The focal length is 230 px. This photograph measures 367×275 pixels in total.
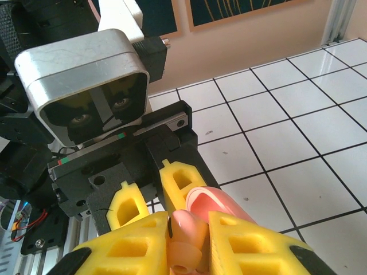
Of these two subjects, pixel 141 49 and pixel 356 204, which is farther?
pixel 356 204

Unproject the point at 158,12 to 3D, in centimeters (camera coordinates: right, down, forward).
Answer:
(-5.7, -30.0, 52.9)

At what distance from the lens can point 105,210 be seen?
11.0 cm

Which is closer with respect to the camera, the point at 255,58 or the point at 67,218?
the point at 67,218

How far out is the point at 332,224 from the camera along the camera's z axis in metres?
0.314

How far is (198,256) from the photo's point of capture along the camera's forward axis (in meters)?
0.080

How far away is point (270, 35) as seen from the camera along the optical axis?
0.621 m

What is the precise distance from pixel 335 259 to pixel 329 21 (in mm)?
628

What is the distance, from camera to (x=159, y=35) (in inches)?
22.26

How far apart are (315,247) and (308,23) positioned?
1.941ft

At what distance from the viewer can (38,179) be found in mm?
352

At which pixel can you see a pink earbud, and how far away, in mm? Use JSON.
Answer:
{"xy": [189, 226], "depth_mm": 83}

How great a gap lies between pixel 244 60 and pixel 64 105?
0.656 m

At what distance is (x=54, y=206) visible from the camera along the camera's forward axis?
1.313ft

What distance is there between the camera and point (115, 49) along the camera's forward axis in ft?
0.269

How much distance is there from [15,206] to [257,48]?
2.279 ft

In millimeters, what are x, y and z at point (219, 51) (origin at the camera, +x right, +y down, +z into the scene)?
(101, -244, 625)

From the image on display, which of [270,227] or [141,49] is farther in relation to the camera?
[270,227]
